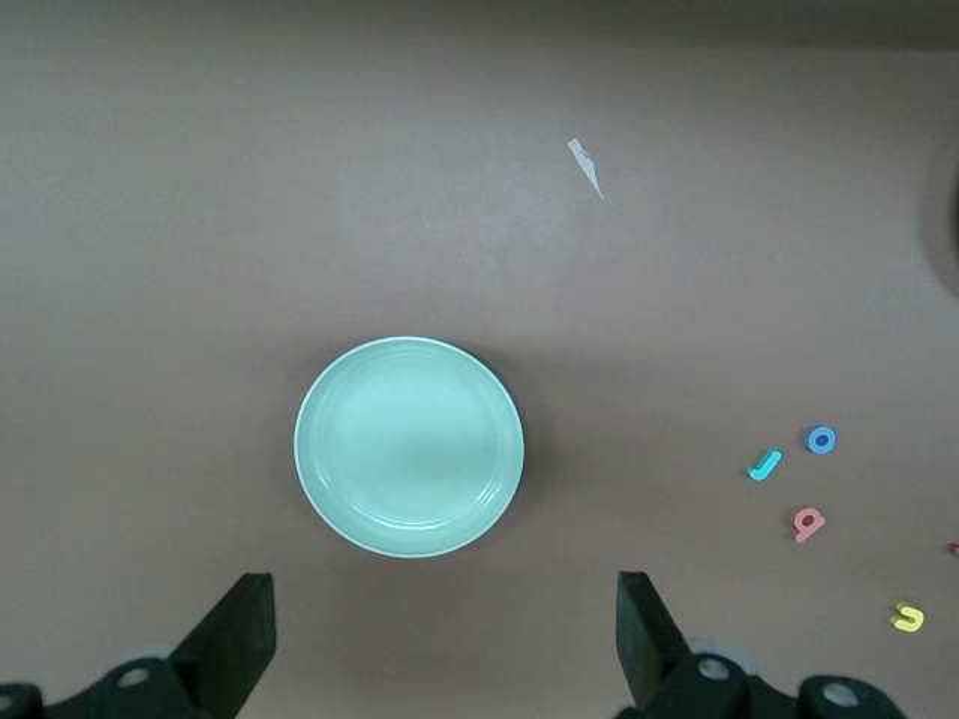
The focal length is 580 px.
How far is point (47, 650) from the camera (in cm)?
56.1
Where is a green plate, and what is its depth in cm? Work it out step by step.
Position in the image: (408, 441)
Endpoints: (294, 447), (523, 447)
Size in pixels = 523 - 294 = 229 px
Physical size: about 19.8 cm
Distance = focal length * physical size / size in pixels = 580 * 19.8 / 229 = 50.1 cm
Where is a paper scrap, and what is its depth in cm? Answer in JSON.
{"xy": [574, 143], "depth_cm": 48.3}
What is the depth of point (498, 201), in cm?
49.1
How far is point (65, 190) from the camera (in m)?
0.492
